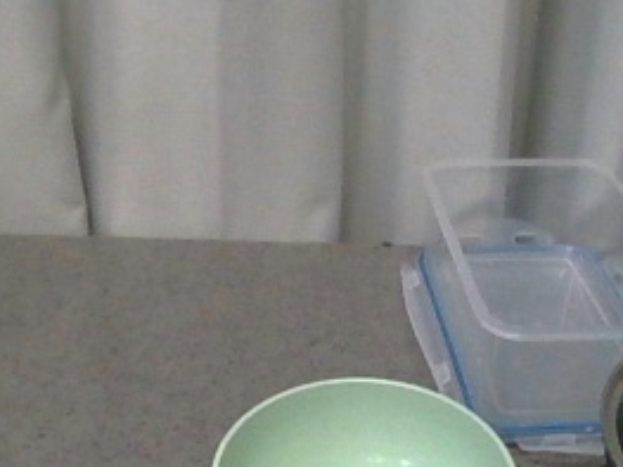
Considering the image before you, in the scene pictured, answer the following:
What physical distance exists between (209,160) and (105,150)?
0.08 metres

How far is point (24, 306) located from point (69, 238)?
0.306 feet

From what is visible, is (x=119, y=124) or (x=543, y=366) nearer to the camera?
(x=543, y=366)

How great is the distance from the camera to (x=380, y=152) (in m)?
0.69

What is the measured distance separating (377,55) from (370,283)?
0.16 m

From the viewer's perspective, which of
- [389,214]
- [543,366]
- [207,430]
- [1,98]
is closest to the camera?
[543,366]

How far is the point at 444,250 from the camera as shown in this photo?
1.890 ft

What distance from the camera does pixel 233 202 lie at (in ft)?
2.26

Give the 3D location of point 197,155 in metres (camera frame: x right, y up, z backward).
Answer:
(-0.081, 0.055, -0.674)

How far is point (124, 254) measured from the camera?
2.252ft

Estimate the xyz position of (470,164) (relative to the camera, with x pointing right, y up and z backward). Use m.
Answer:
(0.110, 0.047, -0.662)

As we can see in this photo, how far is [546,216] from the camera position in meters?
0.69

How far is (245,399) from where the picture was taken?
21.26 inches

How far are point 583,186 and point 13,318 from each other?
0.40 metres

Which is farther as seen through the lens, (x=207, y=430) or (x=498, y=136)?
(x=498, y=136)

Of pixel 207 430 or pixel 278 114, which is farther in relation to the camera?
pixel 278 114

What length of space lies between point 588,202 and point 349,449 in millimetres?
303

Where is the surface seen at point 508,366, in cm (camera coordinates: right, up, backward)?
(10.0, -6.8, -48.2)

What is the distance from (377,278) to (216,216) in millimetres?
130

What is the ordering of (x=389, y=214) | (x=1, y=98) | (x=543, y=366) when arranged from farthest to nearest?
1. (x=389, y=214)
2. (x=1, y=98)
3. (x=543, y=366)

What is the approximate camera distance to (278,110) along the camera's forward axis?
654 mm

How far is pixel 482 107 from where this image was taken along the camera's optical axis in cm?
65.5

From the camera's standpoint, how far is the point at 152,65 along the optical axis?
64.0cm
